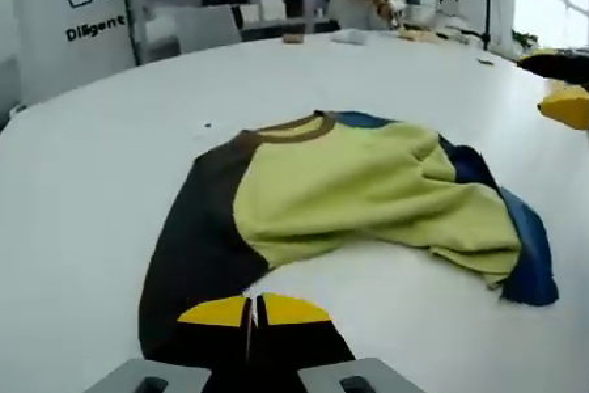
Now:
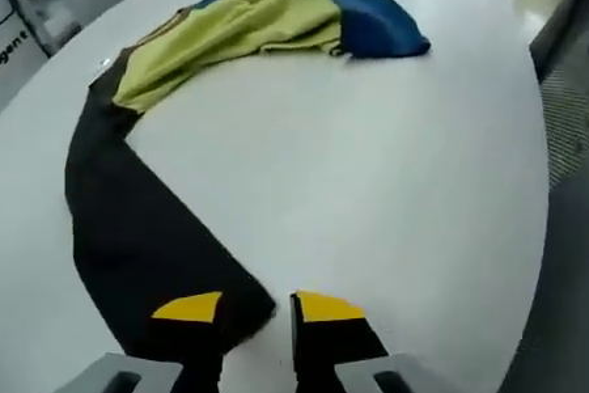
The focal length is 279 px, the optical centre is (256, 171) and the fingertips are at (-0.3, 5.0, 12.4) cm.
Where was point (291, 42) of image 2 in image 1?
[460, 256]
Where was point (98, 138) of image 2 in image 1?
[205, 275]
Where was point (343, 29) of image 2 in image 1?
[516, 267]
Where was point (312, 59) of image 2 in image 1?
[471, 284]
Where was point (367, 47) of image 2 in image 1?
[519, 291]
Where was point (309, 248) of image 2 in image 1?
out of view
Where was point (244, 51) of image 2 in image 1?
[410, 242]
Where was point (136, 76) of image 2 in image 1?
[272, 202]
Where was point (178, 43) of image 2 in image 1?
[336, 187]
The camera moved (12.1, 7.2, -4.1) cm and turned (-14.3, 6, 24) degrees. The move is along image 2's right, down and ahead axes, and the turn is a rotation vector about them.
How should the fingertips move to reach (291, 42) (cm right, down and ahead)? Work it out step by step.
Match in image 1: (460, 256)
Lens distortion: too large to triangulate
Depth: about 23.8 cm
Right of the camera: about 3.2 cm
Down from the camera: about -11.9 cm
Offset = (right, down, depth) - fingertips = (3.2, -11.9, 23.8) - (-0.3, 5.0, 12.4) = (3.5, -16.9, 11.4) cm
Is that point where the fingertips would close? no
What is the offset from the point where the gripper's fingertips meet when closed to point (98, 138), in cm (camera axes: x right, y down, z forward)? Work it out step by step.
Match in image 1: (205, 275)
Lens distortion: too large to triangulate
Depth: about 23.7 cm
Right of the camera: about -15.2 cm
Down from the camera: about -3.2 cm
Offset = (right, down, depth) - fingertips = (-15.2, -3.2, 23.7) - (-0.3, 5.0, 12.4) = (-14.9, -8.2, 11.3) cm
Is that point where the fingertips would close? no
